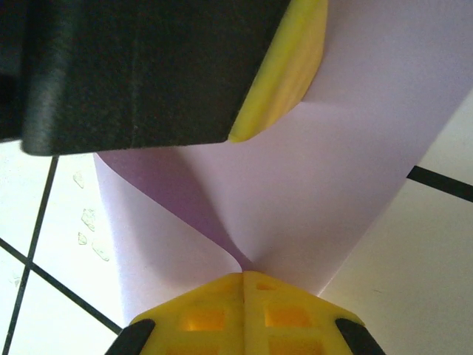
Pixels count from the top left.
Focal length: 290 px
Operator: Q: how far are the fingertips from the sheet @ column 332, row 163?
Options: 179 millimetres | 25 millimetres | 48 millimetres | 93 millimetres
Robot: 48 millimetres
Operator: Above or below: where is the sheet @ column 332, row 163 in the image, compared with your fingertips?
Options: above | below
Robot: above
